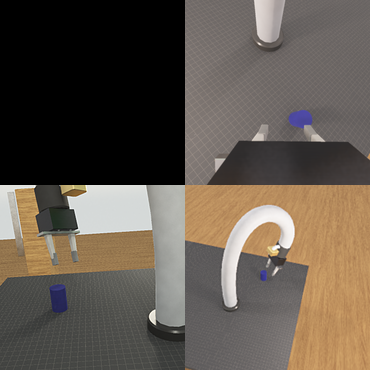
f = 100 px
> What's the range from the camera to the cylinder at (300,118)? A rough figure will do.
approx. 7in
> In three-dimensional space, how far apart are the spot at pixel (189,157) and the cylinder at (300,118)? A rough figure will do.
approx. 9in
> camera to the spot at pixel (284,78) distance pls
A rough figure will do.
approx. 10in
